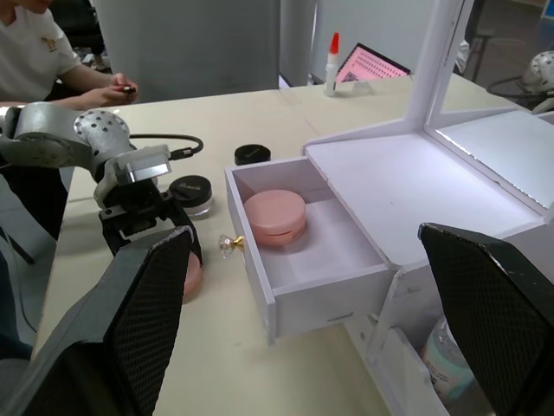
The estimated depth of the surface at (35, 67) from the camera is 86.2 cm.
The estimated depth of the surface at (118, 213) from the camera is 33.2 cm.
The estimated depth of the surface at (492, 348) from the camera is 7.1 cm.
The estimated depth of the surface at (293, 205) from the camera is 29.0 cm.
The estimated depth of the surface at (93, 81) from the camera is 92.3 cm.
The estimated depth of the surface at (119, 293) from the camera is 6.3 cm.
